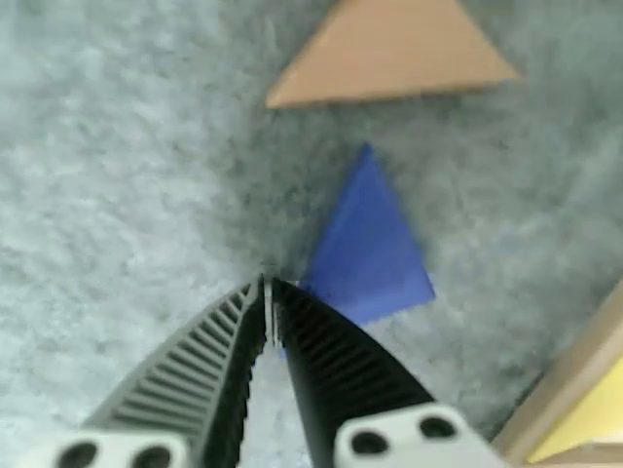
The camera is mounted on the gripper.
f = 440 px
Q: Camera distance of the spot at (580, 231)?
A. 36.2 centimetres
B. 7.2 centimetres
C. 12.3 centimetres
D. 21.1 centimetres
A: C
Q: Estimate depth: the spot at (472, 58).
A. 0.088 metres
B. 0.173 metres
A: A
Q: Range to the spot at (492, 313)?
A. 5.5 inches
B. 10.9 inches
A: A
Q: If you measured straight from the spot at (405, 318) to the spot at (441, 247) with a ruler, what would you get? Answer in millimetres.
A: 28 millimetres.
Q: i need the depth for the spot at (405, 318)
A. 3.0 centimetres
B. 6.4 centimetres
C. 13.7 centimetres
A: C
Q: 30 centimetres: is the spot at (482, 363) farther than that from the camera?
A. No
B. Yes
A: A
